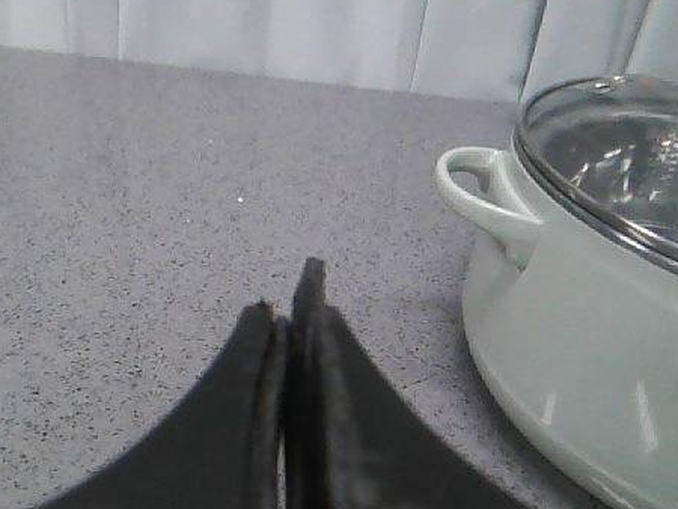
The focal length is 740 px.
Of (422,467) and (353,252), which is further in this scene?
(353,252)

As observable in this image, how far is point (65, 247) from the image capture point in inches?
18.85

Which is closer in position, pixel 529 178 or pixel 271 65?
pixel 529 178

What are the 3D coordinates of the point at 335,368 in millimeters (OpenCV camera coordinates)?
(-1, 15, 99)

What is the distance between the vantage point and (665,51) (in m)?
0.76

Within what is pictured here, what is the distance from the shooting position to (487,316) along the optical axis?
0.37 m

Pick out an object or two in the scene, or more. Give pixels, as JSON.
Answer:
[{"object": "steel-rimmed glass lid", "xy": [660, 172]}]

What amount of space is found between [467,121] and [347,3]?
0.17 m

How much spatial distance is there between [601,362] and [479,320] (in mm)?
78

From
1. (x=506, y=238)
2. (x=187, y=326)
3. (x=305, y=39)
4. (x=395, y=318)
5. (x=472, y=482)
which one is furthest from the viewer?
(x=305, y=39)

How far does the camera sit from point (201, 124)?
668 mm

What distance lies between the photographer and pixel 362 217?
55.4 cm

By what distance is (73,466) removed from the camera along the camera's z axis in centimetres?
33.7

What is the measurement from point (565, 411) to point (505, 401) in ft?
0.12

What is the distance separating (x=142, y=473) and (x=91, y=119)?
63.0 cm

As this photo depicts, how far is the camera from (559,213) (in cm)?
31.3

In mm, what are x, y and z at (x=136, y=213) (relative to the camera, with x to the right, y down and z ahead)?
(-146, -30, 524)

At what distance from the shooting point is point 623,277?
0.29m
